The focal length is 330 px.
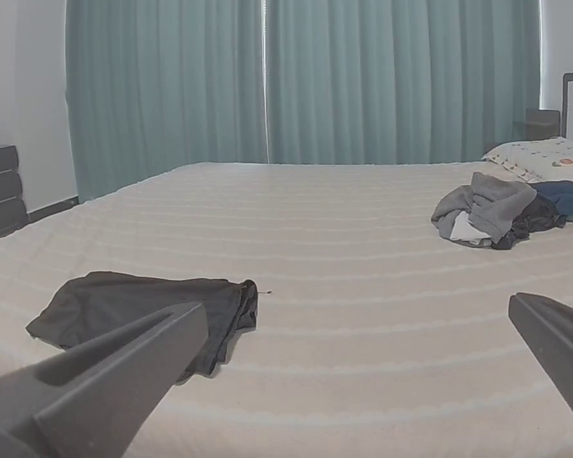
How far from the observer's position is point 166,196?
4.006 feet

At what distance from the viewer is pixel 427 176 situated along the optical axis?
4.282 feet

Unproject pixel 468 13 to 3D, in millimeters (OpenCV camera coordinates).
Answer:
(1019, -1189, 1427)

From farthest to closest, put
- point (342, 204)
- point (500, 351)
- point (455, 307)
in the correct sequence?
1. point (342, 204)
2. point (455, 307)
3. point (500, 351)

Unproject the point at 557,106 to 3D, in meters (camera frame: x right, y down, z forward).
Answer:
(1.453, -0.590, 1.334)

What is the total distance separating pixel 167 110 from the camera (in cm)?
209.2

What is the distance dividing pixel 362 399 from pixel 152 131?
87.62 inches

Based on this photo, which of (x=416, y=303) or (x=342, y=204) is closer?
(x=416, y=303)

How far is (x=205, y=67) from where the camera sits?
6.311ft

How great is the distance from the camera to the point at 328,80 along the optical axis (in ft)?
5.837

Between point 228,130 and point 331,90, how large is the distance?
697 mm

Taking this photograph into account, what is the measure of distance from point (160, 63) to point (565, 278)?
2.331m

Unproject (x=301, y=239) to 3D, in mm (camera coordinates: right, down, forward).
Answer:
(35, 26, 794)

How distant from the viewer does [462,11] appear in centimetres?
143.3

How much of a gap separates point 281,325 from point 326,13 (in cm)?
177.1

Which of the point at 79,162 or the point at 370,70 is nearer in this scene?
the point at 370,70

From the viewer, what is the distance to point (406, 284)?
57.5cm

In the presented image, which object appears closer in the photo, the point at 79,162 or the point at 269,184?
the point at 269,184

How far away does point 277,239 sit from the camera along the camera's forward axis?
0.806 meters

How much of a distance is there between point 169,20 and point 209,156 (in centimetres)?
93.8

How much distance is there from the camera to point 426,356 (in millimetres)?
409

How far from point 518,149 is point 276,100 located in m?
1.359

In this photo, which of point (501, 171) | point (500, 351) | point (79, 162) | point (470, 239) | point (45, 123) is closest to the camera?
point (500, 351)
